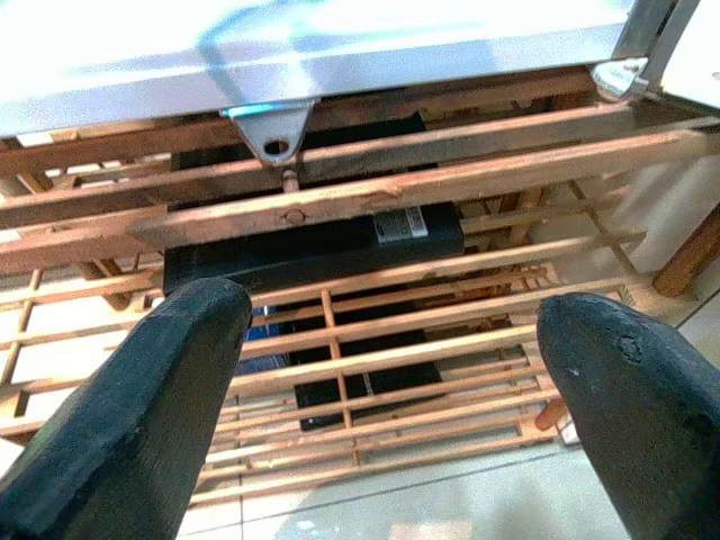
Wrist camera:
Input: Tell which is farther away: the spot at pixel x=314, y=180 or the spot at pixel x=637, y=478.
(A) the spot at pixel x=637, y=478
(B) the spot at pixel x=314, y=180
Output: B
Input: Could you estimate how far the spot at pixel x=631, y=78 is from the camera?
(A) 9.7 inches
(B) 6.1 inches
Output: A
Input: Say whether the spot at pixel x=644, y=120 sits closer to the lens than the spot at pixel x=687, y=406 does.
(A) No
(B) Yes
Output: A
